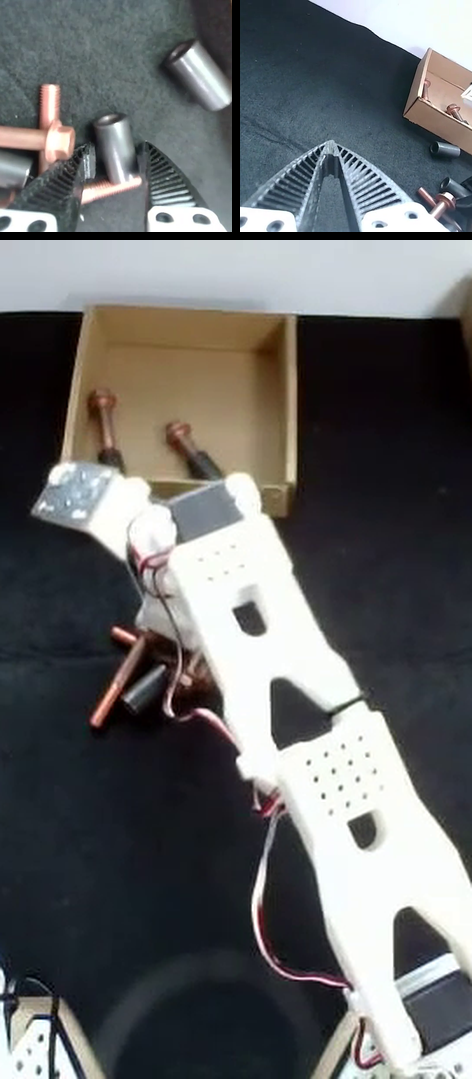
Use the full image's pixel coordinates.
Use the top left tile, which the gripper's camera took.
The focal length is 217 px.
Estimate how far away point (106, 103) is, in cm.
11.9
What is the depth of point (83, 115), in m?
0.12
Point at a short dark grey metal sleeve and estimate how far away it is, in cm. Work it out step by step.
Pixel: (117, 154)
Edges: (109, 114), (123, 182)
Size in pixels = √((123 - 109)² + (182 - 114)²) = 69 px
True size ≈ 3.7 cm
Depth = focal length × true size / size in pixels = 217 × 3.7 / 69 = 11.6 cm
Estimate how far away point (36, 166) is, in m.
0.12
